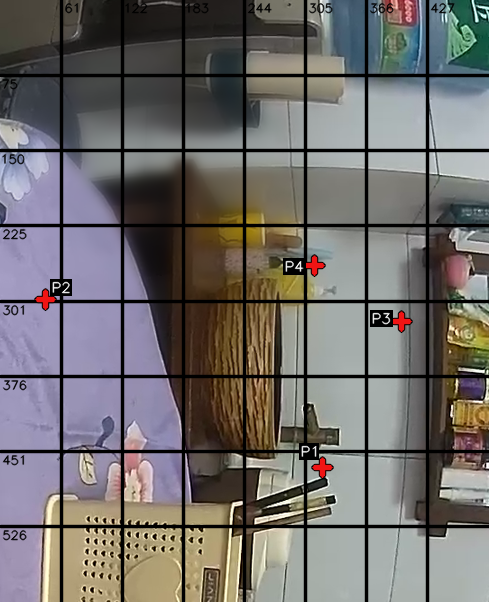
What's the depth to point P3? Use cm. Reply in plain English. Maybe 141.9 cm.
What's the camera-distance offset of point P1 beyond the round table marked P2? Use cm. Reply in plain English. I'd say 95.4 cm.
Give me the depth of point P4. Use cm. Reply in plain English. It's about 146.5 cm away.
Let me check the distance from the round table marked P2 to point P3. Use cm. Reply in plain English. They're about 114.8 cm apart.
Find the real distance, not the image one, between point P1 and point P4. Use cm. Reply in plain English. They're about 52.6 cm apart.
